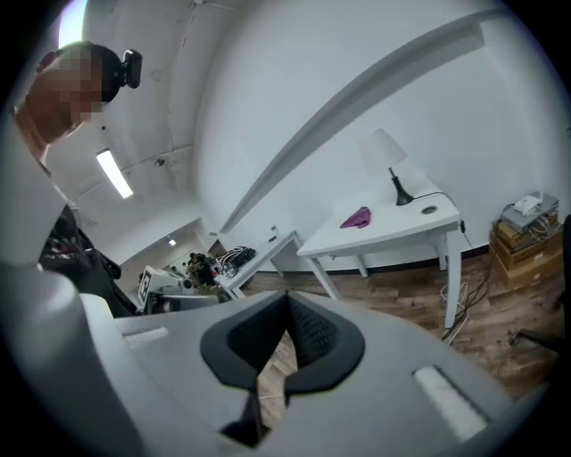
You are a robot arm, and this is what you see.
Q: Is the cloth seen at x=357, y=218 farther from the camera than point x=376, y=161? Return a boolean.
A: True
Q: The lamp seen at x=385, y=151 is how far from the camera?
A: 0.46 metres
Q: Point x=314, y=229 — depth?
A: 1.44 metres
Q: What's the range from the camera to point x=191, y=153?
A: 2.21 metres
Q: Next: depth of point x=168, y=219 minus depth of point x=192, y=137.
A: 0.80 metres
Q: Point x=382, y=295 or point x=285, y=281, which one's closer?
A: Point x=382, y=295
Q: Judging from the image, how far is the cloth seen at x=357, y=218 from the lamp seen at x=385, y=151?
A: 0.35 metres
